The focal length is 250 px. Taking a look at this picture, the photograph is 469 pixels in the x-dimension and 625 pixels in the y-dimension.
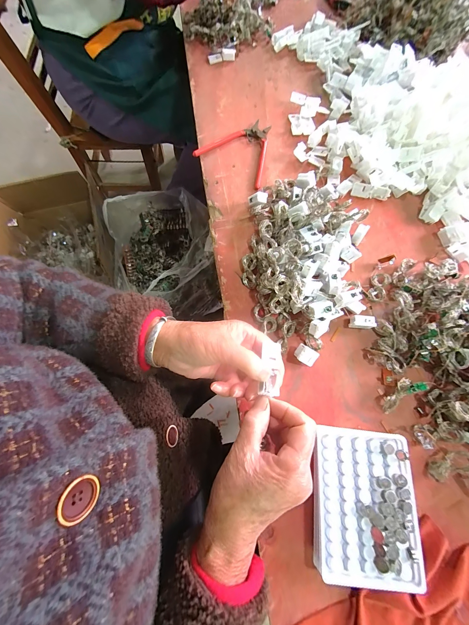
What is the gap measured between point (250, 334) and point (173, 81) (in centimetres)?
72.6

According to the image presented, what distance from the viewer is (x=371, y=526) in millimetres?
259

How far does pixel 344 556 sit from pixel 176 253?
28.45 inches

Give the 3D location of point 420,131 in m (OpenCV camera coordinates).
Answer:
(0.289, -0.286, 0.392)

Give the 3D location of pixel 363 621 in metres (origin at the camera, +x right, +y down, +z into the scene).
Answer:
(0.119, 0.291, 0.252)

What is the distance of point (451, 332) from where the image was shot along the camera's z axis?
0.31 meters

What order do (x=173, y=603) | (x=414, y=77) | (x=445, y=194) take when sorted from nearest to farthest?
(x=173, y=603), (x=445, y=194), (x=414, y=77)

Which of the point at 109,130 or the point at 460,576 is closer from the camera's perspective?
the point at 460,576

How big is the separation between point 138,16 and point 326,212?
26.76 inches

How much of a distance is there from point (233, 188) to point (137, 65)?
1.610ft

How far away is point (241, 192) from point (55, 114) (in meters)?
0.76

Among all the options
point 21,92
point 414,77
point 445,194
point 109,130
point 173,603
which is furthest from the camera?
point 21,92

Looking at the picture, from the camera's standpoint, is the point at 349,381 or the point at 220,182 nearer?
the point at 349,381

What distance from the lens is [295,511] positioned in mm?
279

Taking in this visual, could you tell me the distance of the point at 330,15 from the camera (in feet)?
1.87

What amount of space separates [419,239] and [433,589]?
0.41m

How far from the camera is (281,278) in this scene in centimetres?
29.8

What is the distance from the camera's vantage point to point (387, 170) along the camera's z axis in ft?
1.29

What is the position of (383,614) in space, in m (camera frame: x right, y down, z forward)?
(0.140, 0.286, 0.255)

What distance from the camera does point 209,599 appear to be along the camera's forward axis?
18.6 centimetres

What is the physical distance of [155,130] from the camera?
2.128 ft

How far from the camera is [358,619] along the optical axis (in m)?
0.25

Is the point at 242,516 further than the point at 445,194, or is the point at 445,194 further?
the point at 445,194
